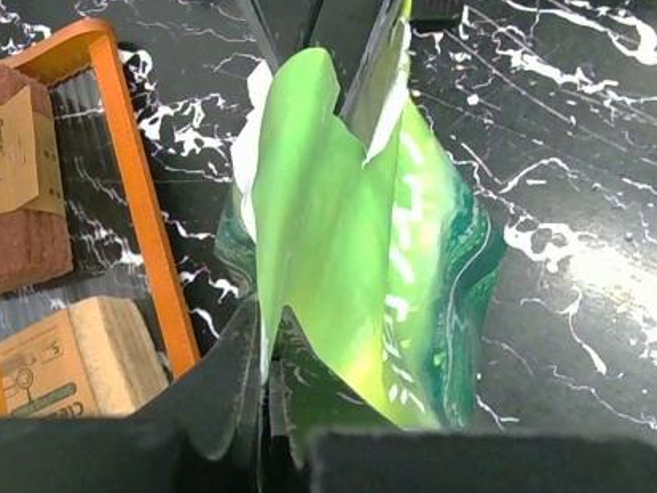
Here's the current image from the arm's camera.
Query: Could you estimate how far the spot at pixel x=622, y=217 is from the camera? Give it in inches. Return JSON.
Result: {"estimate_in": 14.6}
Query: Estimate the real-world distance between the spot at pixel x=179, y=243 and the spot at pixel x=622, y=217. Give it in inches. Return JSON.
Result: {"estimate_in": 11.2}
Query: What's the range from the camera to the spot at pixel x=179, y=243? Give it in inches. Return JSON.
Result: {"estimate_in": 17.4}
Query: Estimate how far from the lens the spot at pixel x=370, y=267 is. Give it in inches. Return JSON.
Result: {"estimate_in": 6.5}
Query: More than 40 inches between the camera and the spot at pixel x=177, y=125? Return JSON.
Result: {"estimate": false}
